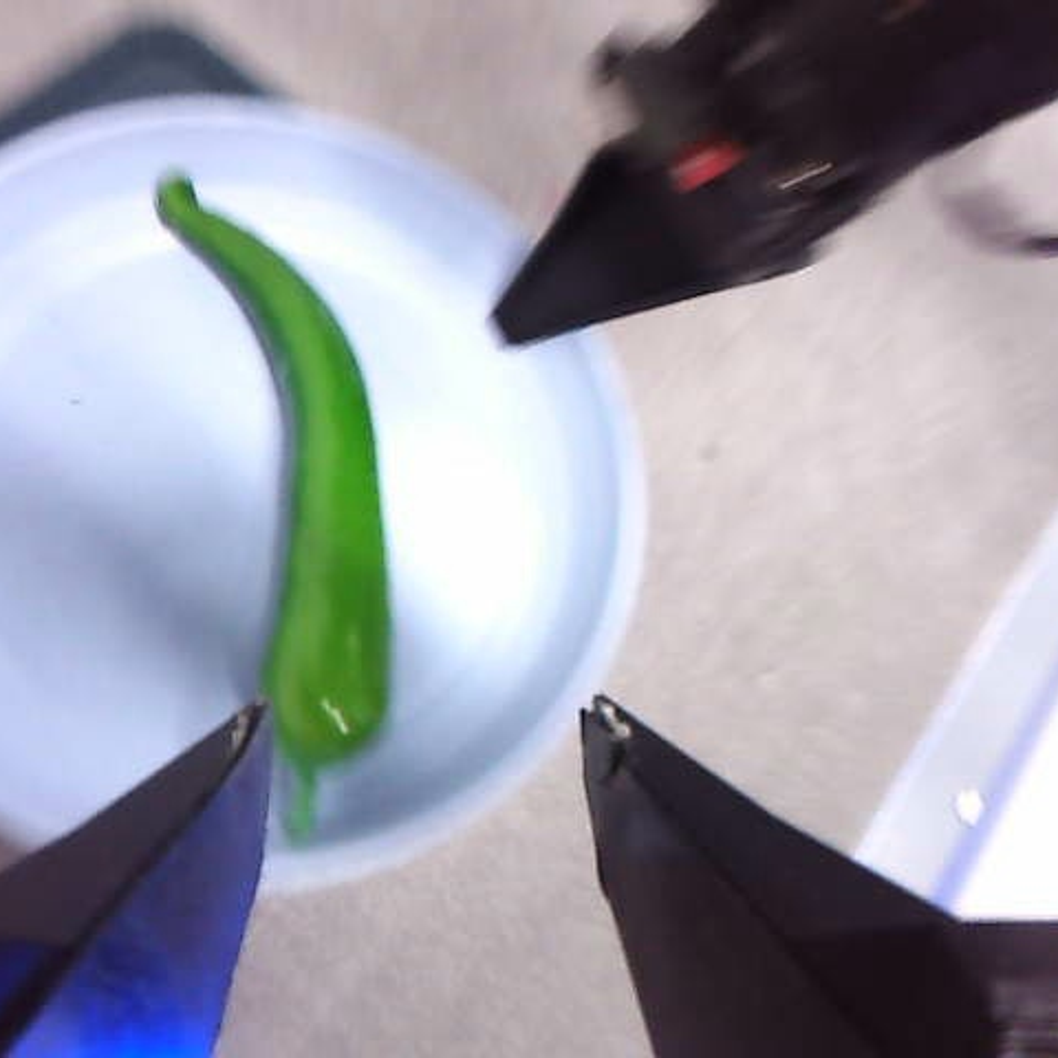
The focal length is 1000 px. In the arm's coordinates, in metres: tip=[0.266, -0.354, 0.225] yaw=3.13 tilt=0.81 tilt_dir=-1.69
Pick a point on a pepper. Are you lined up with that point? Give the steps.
Pepper: pixel (327, 510)
Spot straight below the gripper: (361, 894)
Gap right in the image ≈ -0.015 m
Gap up in the image ≈ 0.087 m
Image right, in the arm's axes = (cos(yaw), sin(yaw)) = (cos(3.13), sin(3.13)) = (-1.000, 0.012)
Image up, in the arm's axes = (-sin(yaw), cos(yaw)) = (-0.012, -1.000)
Move = gap right * image right + gap up * image up = -0.015 * (-1.000, 0.012) + 0.087 * (-0.012, -1.000) = (0.014, -0.087) m
Goal = tip + move = (0.266, -0.354) + (0.014, -0.087) = (0.280, -0.441) m
Distance to move = sqrt(0.014^2 + (-0.087)^2) = 0.088 m
Lined up (within 0.02 m)? 0.088 >= 0.02, so no
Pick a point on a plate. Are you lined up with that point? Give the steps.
Plate: pixel (42, 510)
Spot straight below the gripper: (361, 894)
Gap right in the image ≈ -0.093 m
Gap up in the image ≈ 0.092 m
Image right, in the arm's axes = (cos(yaw), sin(yaw)) = (cos(3.13), sin(3.13)) = (-1.000, 0.012)
Image up, in the arm's axes = (-sin(yaw), cos(yaw)) = (-0.012, -1.000)
Move = gap right * image right + gap up * image up = -0.093 * (-1.000, 0.012) + 0.092 * (-0.012, -1.000) = (0.092, -0.093) m
Goal = tip + move = (0.266, -0.354) + (0.092, -0.093) = (0.358, -0.447) m
Distance to move = sqrt(0.092^2 + (-0.093)^2) = 0.131 m
Lined up (within 0.02 m)? 0.131 >= 0.02, so no
